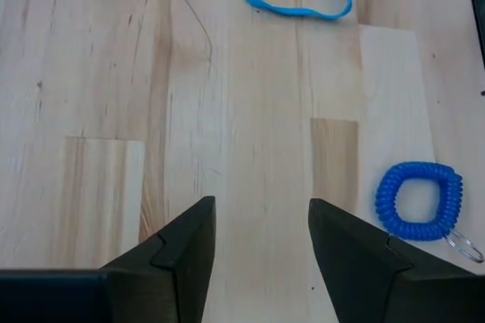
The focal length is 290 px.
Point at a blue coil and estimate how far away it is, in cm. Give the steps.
Position in the image: (429, 231)
Opposite edges: (375, 196), (460, 205)
Apparent size = sqrt((460 - 375)**2 + (205 - 196)**2) = 85 px
Actual size ~ 5.1 cm
Distance = focal length * actual size / apparent size = 290 * 5.1 / 85 = 17.4 cm
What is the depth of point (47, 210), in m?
0.142
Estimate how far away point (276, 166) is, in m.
0.165
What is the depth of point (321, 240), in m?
0.092
